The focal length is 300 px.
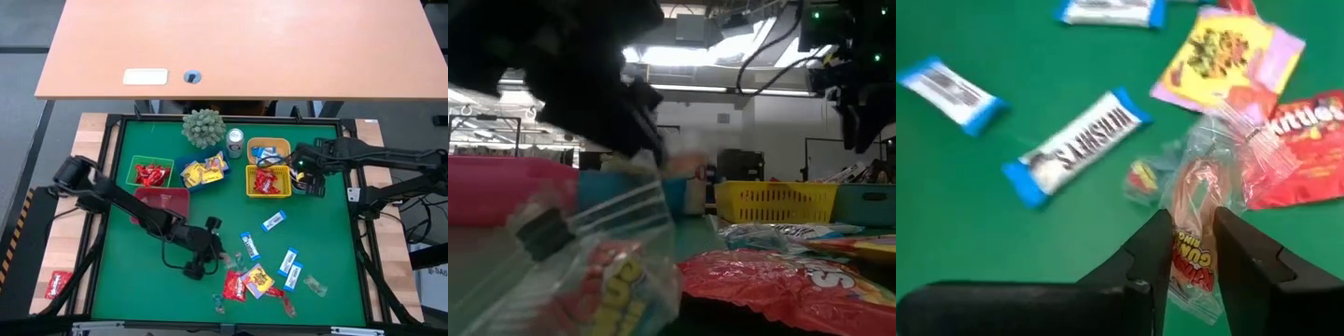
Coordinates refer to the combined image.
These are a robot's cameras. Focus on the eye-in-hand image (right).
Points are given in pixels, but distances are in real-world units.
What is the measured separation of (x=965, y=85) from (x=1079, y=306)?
239 millimetres

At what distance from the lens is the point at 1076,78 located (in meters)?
0.23

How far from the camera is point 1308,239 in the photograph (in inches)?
5.79

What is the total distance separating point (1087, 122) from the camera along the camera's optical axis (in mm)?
191

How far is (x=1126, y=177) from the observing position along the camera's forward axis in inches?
7.24

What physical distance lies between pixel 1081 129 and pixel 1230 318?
139 millimetres

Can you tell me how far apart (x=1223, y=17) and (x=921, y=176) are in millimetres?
231

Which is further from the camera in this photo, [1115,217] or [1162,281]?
[1115,217]

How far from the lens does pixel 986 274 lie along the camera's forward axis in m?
0.17

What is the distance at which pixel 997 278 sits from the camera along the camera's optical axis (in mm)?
170

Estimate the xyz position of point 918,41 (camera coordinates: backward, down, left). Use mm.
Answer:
(-287, -112, 177)

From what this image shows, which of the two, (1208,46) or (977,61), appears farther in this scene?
(977,61)

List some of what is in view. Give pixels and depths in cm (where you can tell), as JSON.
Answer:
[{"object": "red packet", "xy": [1323, 153], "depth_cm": 15.5}, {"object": "clear-wrapped candy", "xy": [1204, 177]}, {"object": "yellow-pink packet", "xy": [1230, 51], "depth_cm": 19.1}]

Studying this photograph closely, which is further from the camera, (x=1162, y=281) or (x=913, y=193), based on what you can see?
(x=913, y=193)

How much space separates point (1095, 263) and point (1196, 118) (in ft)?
0.36

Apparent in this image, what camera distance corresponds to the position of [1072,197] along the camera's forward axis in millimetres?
184

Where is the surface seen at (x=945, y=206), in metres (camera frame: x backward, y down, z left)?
(-0.199, 0.024, 0.107)

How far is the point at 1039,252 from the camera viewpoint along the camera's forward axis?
172 millimetres
